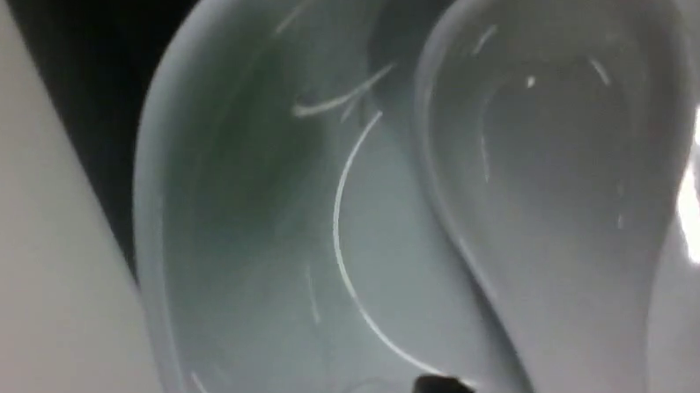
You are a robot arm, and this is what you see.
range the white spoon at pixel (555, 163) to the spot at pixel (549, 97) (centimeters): 1.3
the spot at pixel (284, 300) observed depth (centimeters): 16.1
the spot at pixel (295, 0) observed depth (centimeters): 13.0
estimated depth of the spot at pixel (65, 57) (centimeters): 13.2
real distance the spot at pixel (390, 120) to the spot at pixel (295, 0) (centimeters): 2.8
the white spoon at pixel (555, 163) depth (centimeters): 14.9
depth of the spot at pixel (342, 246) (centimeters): 15.7
